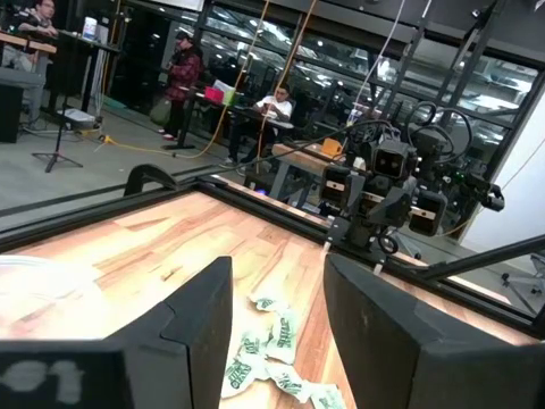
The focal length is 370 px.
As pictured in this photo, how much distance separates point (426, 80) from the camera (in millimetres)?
3954

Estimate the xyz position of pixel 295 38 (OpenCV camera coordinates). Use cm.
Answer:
(26.6, -196.0, 436.3)

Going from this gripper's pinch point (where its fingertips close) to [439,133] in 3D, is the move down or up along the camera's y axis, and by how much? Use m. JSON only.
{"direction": "up", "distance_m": 0.136}

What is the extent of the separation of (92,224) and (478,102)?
4.25 meters

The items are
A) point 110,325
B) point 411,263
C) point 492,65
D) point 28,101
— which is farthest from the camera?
point 492,65

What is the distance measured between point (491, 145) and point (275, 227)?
3.88m

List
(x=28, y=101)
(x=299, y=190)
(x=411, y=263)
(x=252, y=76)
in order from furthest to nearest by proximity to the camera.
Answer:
(x=252, y=76), (x=28, y=101), (x=299, y=190), (x=411, y=263)

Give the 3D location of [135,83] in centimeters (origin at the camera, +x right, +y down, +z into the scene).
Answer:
(-180.7, -159.3, 473.7)

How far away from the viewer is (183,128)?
14.826ft

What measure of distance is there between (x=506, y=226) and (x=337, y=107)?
2.09 m

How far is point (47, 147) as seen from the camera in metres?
3.40

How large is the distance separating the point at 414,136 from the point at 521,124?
3944mm

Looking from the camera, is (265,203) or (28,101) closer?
(265,203)

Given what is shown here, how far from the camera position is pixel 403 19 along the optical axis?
4559 millimetres

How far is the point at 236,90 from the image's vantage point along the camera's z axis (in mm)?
4313

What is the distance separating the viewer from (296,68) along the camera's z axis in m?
4.43

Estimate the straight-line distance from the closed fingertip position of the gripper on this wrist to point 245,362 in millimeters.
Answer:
276

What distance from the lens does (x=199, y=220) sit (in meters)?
0.67

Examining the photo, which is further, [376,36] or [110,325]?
[376,36]

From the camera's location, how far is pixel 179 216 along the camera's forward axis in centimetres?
65.0

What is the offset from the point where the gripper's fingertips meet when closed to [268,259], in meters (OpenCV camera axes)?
(-0.011, 0.071, 0.499)

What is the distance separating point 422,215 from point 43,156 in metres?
3.48

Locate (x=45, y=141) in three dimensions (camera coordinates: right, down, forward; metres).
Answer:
(-2.267, -0.631, 3.522)

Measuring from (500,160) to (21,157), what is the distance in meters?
4.50

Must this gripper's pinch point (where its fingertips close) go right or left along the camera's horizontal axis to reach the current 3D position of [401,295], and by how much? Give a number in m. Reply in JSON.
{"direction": "right", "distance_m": 0.024}

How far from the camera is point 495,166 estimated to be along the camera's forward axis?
386.9 cm

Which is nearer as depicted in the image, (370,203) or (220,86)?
(370,203)
